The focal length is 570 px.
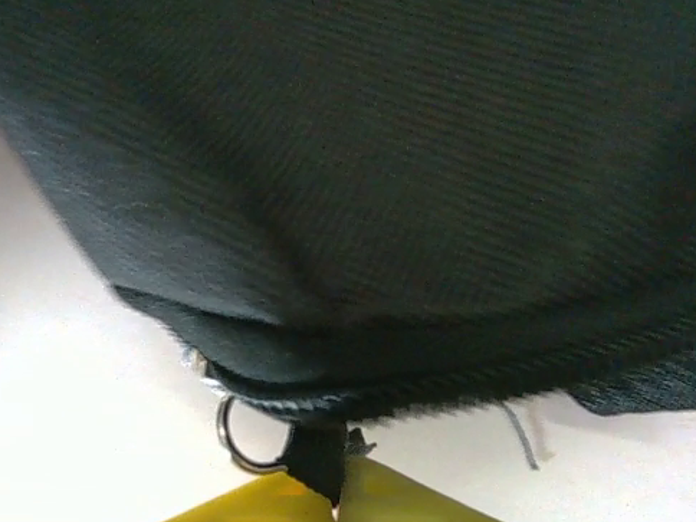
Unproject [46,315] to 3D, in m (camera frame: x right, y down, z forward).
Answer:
(-0.080, 0.014, 0.146)

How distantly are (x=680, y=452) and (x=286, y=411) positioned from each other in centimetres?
10.2

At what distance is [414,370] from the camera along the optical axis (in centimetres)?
7.4

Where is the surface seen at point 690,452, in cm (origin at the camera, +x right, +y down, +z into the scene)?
(7.8, 4.4, 12.8)

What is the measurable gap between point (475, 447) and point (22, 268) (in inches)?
4.94

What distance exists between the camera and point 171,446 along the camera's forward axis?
14.2 cm

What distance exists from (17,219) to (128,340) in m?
0.04

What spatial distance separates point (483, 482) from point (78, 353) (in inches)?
4.26

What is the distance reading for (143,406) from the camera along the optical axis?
0.14 m

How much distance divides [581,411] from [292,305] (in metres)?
0.09

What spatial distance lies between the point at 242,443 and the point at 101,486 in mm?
41

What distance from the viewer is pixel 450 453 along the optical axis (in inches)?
5.28

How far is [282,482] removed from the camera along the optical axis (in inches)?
3.16

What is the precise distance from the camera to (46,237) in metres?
0.15

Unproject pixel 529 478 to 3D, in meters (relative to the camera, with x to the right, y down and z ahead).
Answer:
(0.043, 0.051, 0.132)

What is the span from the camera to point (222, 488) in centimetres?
14.1

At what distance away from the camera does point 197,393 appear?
0.14 m

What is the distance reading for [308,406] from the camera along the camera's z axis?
75 mm
